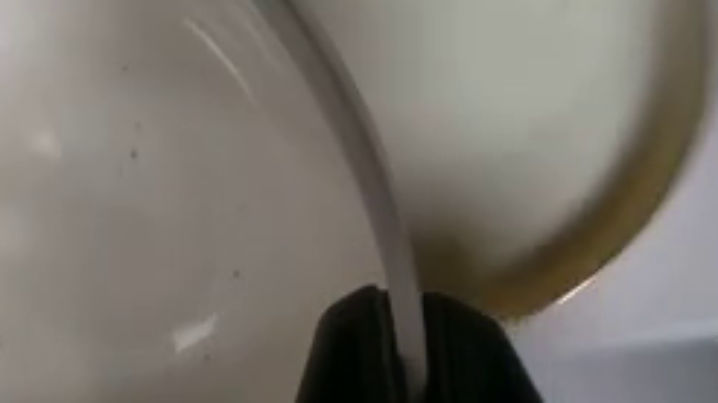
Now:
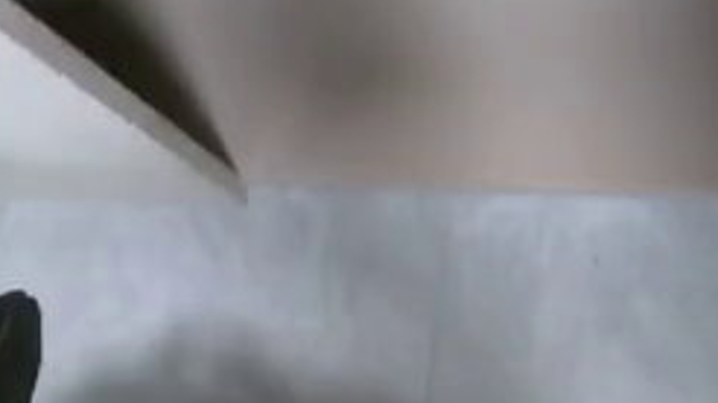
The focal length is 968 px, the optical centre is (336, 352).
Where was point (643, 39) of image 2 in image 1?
hidden
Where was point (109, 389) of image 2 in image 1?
out of view
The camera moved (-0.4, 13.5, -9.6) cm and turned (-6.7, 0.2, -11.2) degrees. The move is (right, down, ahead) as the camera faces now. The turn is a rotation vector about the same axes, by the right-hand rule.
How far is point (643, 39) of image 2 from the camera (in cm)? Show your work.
Same point in image 1: hidden, so can't triangulate
Depth ~ 62.3 cm
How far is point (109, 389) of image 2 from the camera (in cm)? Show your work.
Same point in image 1: out of view, so can't triangulate
Depth ~ 84.4 cm
